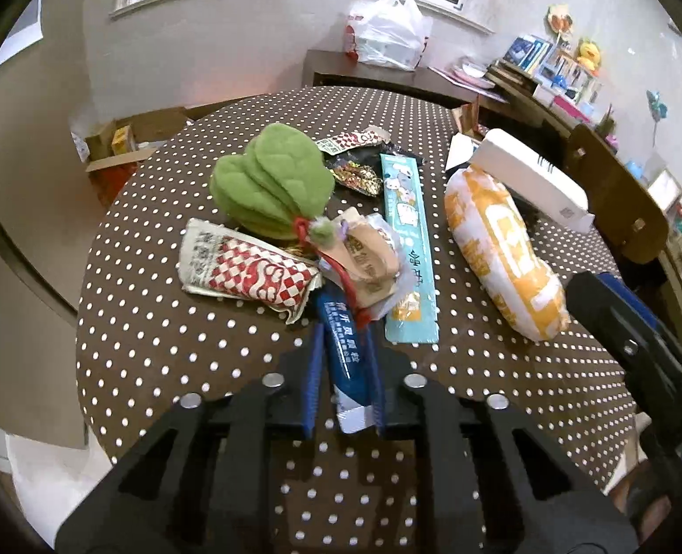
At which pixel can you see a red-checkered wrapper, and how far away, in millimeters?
[246,272], 129 millimeters

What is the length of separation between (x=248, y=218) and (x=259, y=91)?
1078mm

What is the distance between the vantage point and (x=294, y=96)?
11.46 inches

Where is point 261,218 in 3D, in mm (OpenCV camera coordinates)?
(-40, -29, 131)

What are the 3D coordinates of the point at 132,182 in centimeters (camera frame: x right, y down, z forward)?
(-17.9, -7.7, 17.0)

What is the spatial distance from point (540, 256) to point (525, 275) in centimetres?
10.4

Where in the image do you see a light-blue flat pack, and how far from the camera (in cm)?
(409, 236), 16.9 cm

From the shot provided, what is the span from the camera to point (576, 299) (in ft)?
0.25

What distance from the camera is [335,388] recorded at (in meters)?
0.11

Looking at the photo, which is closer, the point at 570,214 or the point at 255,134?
the point at 570,214

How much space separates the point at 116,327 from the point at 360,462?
0.14 metres

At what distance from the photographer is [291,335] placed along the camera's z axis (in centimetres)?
13.1

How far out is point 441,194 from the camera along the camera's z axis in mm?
215

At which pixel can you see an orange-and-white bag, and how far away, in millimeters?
(501, 250), 140 millimeters

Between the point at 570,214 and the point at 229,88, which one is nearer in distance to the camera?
the point at 570,214

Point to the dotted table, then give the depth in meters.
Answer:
(167,342), 0.115 meters

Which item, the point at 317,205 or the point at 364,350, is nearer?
the point at 364,350

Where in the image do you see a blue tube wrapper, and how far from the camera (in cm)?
(343, 342), 11.7 cm

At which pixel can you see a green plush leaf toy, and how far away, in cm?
(273,184), 12.7 cm

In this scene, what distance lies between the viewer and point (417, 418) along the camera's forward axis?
0.07 m

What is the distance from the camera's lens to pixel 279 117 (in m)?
0.25

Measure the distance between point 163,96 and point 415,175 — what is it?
1197 millimetres

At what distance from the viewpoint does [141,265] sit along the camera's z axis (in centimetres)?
13.4
